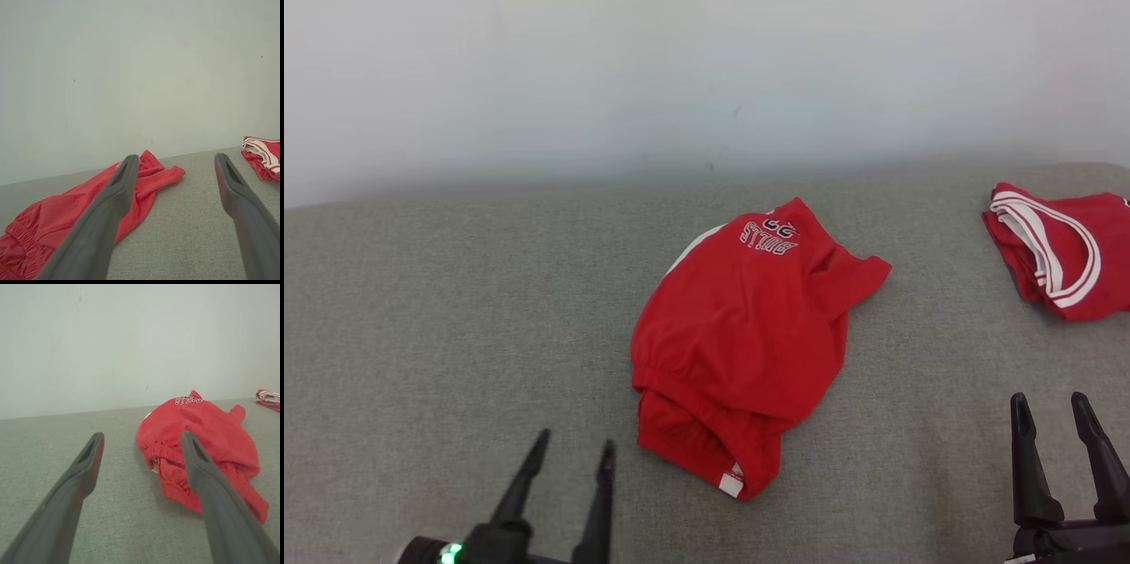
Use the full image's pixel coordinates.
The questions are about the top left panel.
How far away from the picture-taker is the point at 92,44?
611 mm

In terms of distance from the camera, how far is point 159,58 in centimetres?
57.1

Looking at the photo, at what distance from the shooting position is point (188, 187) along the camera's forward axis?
330 millimetres

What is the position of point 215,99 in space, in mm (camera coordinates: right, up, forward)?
(232, 128, 560)

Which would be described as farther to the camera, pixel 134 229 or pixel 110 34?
pixel 110 34

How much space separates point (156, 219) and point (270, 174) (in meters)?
0.189

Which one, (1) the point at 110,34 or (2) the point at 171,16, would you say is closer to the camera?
(2) the point at 171,16

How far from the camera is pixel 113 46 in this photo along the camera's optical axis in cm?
59.6

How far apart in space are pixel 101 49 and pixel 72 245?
24.69 inches

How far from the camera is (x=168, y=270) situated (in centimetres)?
20.4

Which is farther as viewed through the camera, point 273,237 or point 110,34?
point 110,34

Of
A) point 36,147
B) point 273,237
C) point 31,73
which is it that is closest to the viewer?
point 273,237

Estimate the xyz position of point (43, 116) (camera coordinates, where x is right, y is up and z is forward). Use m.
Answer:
(-0.318, 0.077, 0.728)

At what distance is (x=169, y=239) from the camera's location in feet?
0.784

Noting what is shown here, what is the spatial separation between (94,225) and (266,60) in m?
0.621

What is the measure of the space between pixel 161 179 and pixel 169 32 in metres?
0.425

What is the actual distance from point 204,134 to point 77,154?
0.457 meters

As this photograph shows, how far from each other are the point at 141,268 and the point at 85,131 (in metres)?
0.550

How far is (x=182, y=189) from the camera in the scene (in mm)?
327

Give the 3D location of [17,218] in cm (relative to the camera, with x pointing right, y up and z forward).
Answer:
(-17.7, -11.6, 30.9)

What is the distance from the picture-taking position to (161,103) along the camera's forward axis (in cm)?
60.7

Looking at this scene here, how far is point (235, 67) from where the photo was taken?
519 mm

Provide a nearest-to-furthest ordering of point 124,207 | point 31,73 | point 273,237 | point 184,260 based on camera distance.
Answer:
point 273,237 < point 124,207 < point 184,260 < point 31,73
